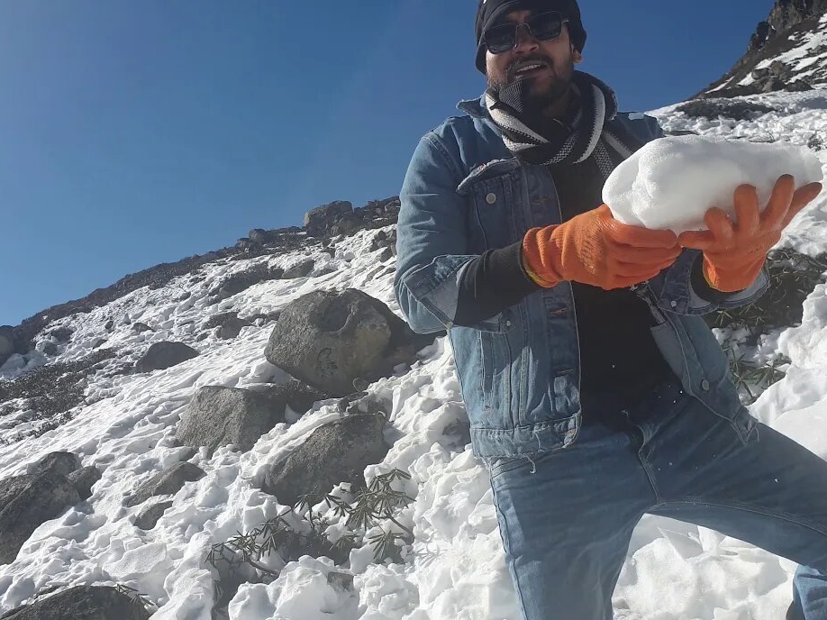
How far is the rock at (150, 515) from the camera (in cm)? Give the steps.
Opposite edges: (140, 529), (172, 500)
Real size ~ 43.1 cm
Apparent size = sqrt((172 - 140)**2 + (529 - 500)**2) = 43 px
Focal length ~ 560 px
Depth = focal length * real size / apparent size = 560 * 43.1 / 43 = 561.3 cm
